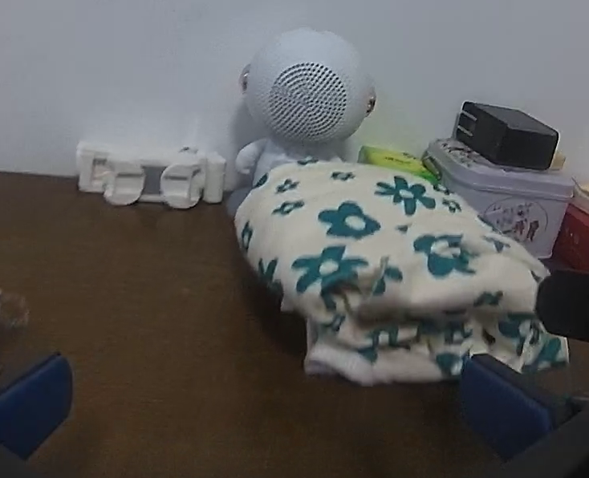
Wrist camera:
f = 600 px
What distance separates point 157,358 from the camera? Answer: It's about 26.5 cm away.
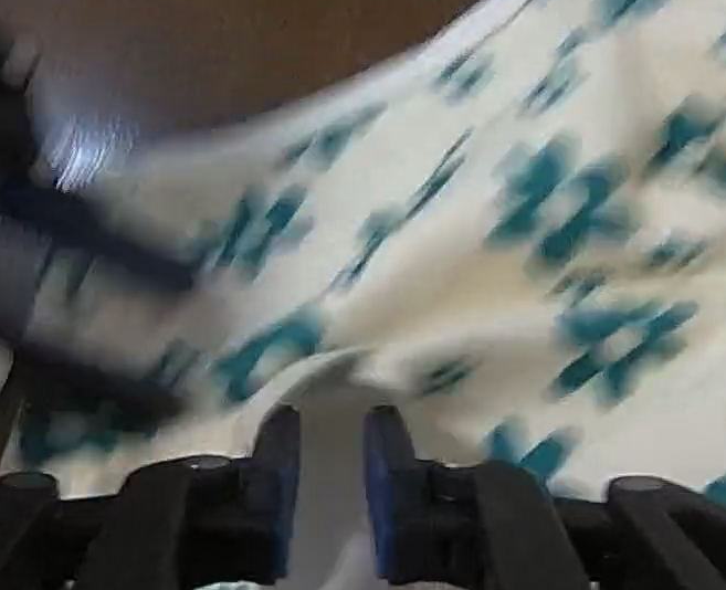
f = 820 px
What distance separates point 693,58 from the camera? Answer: It's about 19.5 cm away.
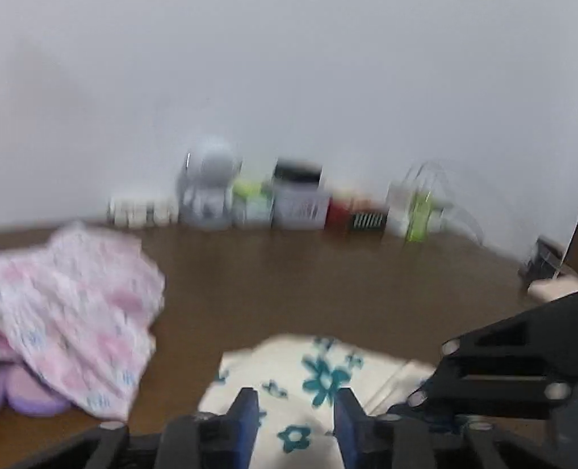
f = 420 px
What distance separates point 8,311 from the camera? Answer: It's about 24.1 cm away.
